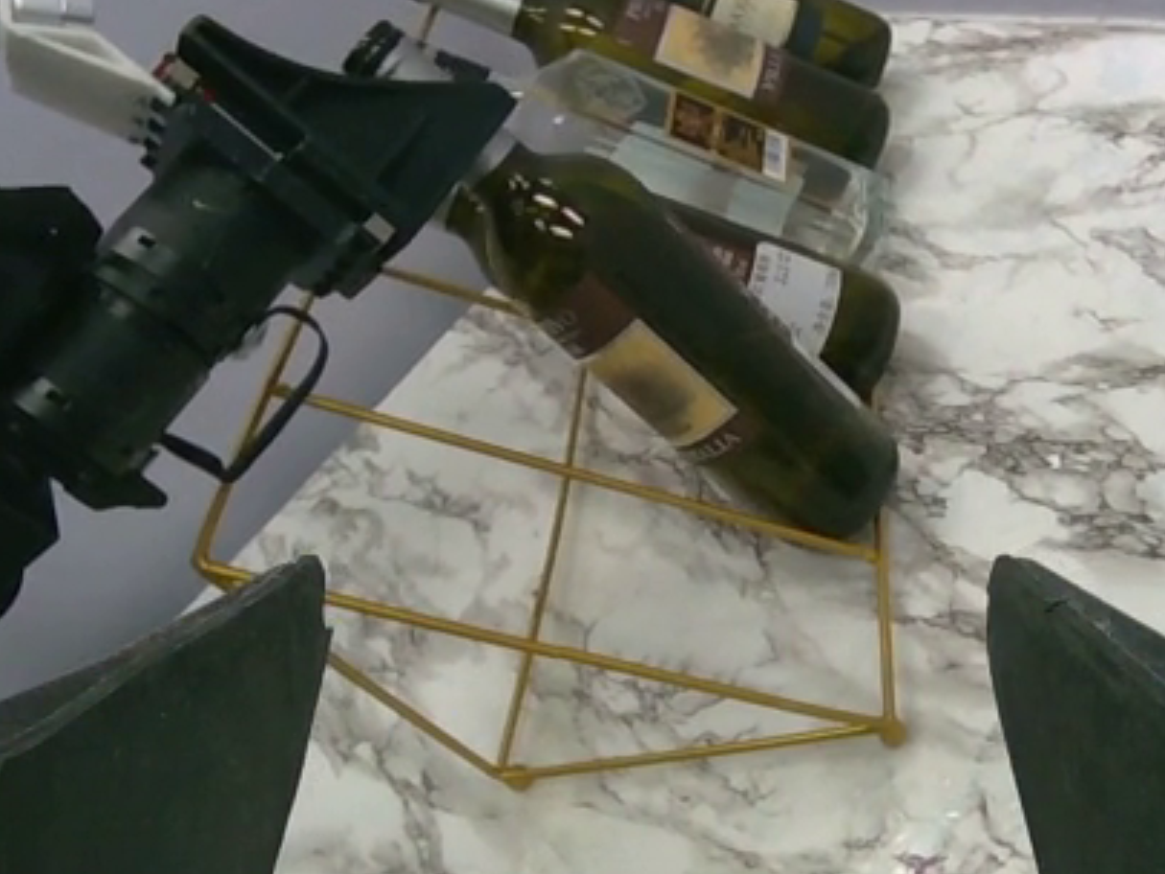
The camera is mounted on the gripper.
### width of the wine bottle at pixel (x=562, y=231)?
6.7 cm

### real length of the wine bottle at pixel (x=562, y=231)?
22.8 cm

### I'd like the distance from the camera to the wine rack at pixel (x=818, y=723).
49.5 cm

### how far is the wine rack at pixel (x=818, y=723) from the wine bottle at pixel (x=562, y=231) in real life
23.8 cm

